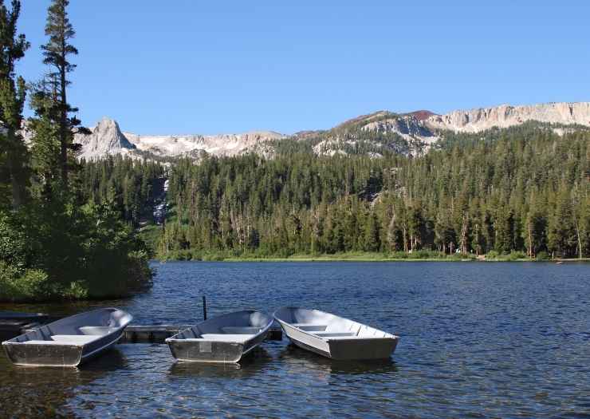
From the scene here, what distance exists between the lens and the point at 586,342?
34906mm

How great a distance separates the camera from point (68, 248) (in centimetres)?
5488

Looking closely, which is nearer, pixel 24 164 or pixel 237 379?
pixel 237 379

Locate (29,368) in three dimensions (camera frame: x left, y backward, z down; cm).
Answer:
(1247, -2669, 744)

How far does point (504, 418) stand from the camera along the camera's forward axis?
19750mm

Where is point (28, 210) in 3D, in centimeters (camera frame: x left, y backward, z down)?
(2478, -5288, 7)

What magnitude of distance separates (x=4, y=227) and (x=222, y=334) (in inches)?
1180

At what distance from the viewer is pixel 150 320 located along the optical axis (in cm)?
4444

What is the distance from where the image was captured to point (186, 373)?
86.2 ft

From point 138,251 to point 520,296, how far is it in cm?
4801

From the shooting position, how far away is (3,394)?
22375mm

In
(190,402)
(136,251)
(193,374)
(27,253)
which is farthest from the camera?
(136,251)

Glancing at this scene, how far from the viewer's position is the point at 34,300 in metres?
52.8

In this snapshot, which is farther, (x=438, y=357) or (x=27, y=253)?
(x=27, y=253)

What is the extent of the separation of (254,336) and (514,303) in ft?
122

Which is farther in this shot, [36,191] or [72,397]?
[36,191]

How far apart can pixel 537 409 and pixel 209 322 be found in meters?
17.5

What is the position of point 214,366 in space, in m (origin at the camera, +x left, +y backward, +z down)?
(3.90, -27.44, 7.57)

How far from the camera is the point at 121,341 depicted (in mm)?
34625

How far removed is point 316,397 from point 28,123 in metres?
54.4

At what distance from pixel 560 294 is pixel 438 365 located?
44.9 meters

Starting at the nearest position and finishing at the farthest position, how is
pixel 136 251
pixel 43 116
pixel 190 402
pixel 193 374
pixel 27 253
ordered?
pixel 190 402 < pixel 193 374 < pixel 27 253 < pixel 43 116 < pixel 136 251

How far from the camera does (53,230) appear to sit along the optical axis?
53.8 meters
